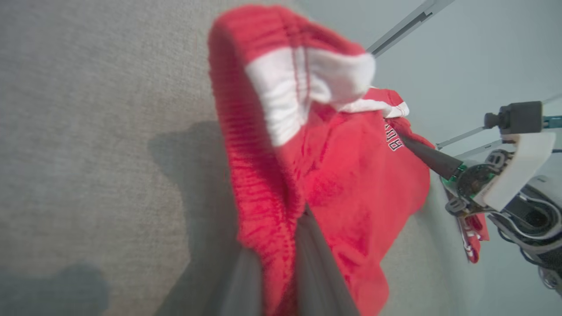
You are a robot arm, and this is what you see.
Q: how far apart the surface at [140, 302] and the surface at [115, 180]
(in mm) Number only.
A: 46
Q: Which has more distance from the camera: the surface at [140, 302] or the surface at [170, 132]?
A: surface at [170, 132]
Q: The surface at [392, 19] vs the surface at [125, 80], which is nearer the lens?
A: surface at [125, 80]
